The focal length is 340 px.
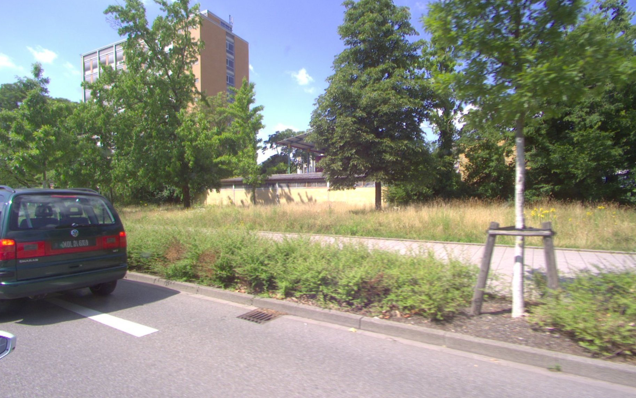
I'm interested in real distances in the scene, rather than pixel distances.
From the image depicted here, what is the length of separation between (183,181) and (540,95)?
77.7 feet

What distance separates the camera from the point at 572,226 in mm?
10164

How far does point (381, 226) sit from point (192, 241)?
24.9 feet

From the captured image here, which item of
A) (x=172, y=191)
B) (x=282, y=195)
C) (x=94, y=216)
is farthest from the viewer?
(x=172, y=191)

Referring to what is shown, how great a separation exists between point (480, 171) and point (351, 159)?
8.67m

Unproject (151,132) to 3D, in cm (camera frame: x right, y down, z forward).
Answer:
(-1180, -451, 2416)

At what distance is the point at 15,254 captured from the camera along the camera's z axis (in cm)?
427

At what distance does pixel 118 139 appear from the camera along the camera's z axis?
22.3 meters

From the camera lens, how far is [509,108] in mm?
3997

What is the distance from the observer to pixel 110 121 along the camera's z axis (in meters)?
21.5

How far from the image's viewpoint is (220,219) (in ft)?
53.6

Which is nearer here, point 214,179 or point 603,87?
point 603,87

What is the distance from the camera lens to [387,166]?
16992 millimetres

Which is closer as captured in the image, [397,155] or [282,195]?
[397,155]

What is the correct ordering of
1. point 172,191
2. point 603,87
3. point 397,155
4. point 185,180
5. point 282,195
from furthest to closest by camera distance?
point 172,191 → point 282,195 → point 185,180 → point 397,155 → point 603,87

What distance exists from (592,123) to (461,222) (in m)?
8.72

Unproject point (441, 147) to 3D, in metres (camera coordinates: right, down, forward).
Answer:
(7.61, -3.06, 21.13)

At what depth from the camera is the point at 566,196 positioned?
18.9 m

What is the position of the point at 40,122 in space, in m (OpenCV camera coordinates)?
(-9.37, -2.48, 11.56)

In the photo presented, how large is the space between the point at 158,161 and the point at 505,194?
2366 centimetres

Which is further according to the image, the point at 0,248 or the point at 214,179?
the point at 214,179

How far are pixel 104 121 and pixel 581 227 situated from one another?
24.3 meters

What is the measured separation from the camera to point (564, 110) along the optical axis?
371 centimetres
